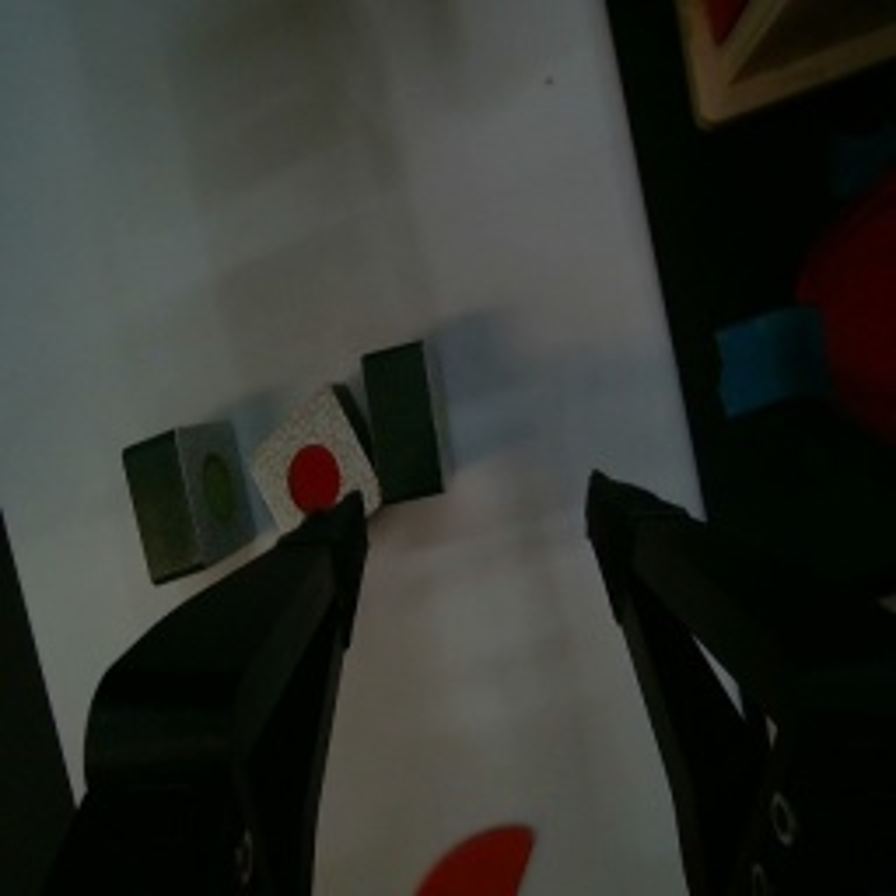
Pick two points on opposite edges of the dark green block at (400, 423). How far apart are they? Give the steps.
Physical size ≈ 2.2 cm
Edge pixels: (374, 427), (440, 418)
Size in pixels = √((440 − 374)² + (427 − 418)²) = 67 px
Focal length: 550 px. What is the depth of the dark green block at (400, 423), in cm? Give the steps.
Depth = focal length × physical size / size in pixels = 550 × 2.2 / 67 = 18.1 cm
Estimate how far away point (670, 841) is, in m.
0.214
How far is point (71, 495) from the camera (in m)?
0.232
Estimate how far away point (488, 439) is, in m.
0.212
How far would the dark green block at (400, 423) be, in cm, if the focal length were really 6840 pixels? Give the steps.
Depth = focal length × physical size / size in pixels = 6840 × 2.2 / 67 = 224.6 cm
